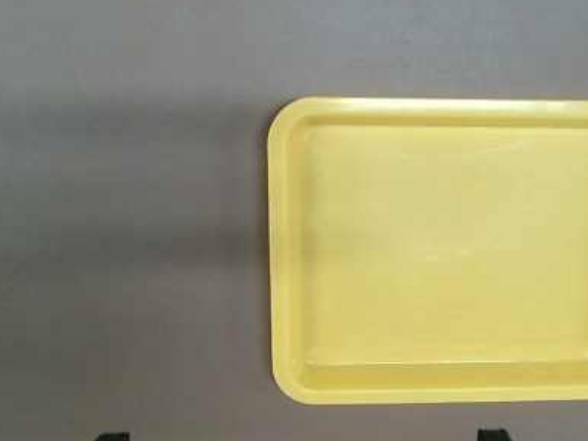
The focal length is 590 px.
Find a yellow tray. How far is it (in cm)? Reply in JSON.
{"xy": [294, 241], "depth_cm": 49.0}
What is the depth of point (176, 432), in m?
0.544
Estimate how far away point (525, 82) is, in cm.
47.4
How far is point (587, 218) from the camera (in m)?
0.509
